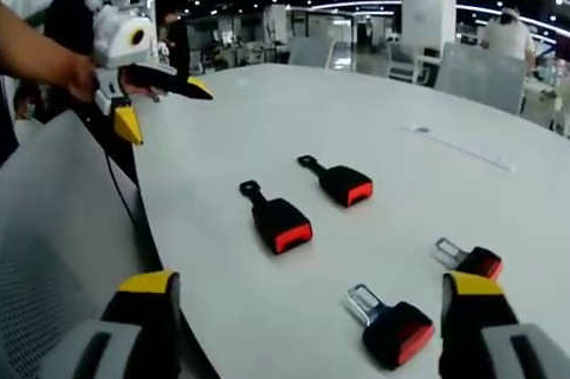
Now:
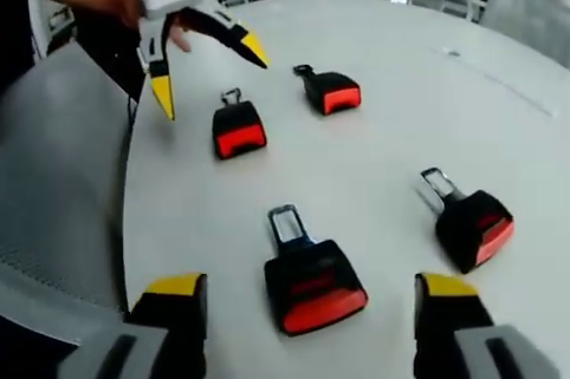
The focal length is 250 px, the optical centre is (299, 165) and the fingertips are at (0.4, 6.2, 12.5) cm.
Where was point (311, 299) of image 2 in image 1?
[408, 339]
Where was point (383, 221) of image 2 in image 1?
[420, 282]
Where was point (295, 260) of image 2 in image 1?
[389, 317]
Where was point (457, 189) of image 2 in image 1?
[460, 250]
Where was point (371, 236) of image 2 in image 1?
[416, 294]
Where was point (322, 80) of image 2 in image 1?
[335, 175]
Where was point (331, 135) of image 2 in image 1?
[356, 223]
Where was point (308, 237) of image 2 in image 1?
[383, 304]
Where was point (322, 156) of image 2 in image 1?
[358, 242]
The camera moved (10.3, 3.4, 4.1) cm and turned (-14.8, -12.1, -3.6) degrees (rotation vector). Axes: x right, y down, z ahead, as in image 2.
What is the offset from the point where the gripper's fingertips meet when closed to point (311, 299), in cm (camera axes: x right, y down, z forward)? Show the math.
In image 1: (408, 339)
Lens distortion: too large to triangulate
Estimated depth: about 11.5 cm
Right of the camera: about 0.6 cm
Down from the camera: about 6.9 cm
From the fingertips = (right, down, depth) - fingertips = (0.6, 6.9, 11.5) - (0.4, 6.2, 12.5) = (0.2, 0.7, -1.0) cm
Between the fingers? yes
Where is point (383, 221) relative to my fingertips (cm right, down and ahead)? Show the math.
In image 1: (420, 282)
Lens distortion: too large to triangulate
Estimated depth: about 17.3 cm
Right of the camera: about 6.2 cm
Down from the camera: about 4.1 cm
From the fingertips = (right, down, depth) - fingertips = (6.2, 4.1, 17.3) - (0.4, 6.2, 12.5) = (5.8, -2.1, 4.8) cm
Between the fingers? no
